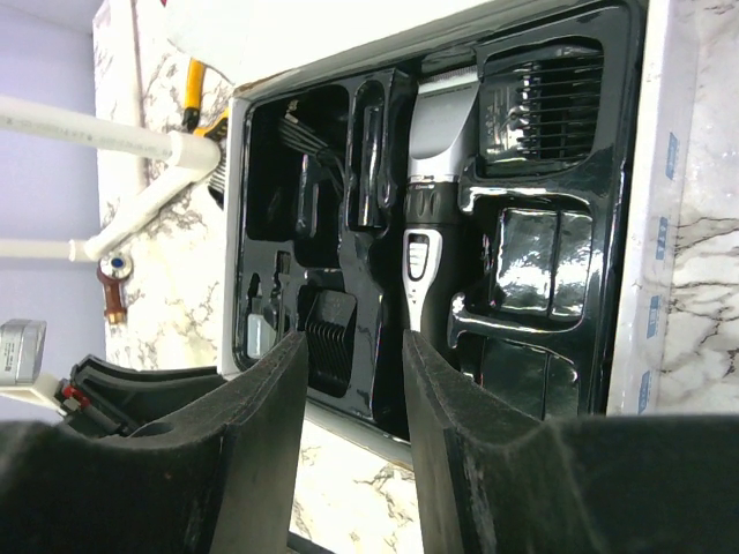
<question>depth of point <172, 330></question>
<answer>Roughly 54.5 centimeters.</answer>
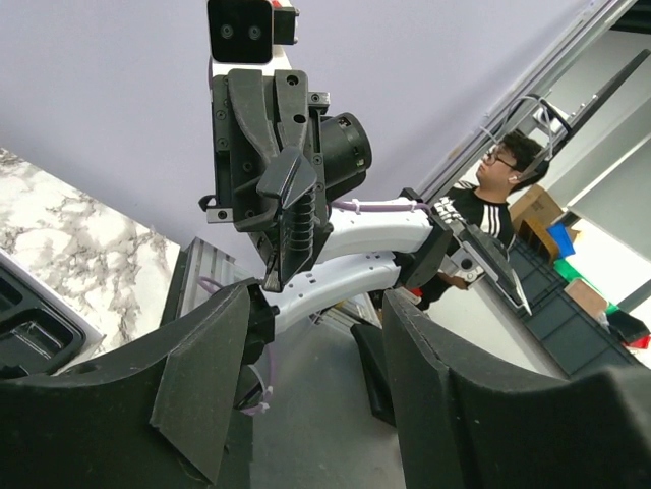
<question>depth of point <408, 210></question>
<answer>Roughly 51.7 centimeters.</answer>
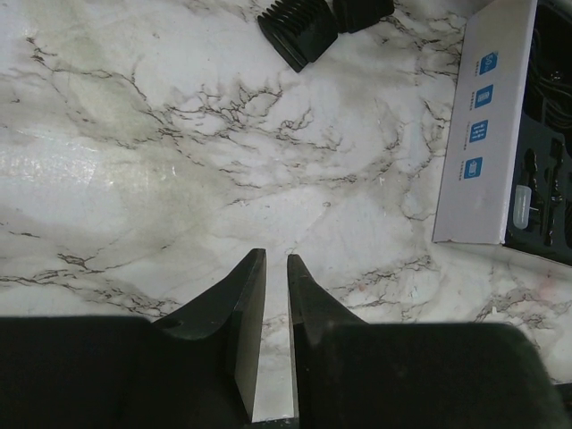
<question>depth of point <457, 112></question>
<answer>Roughly 29.6 centimeters.</answer>
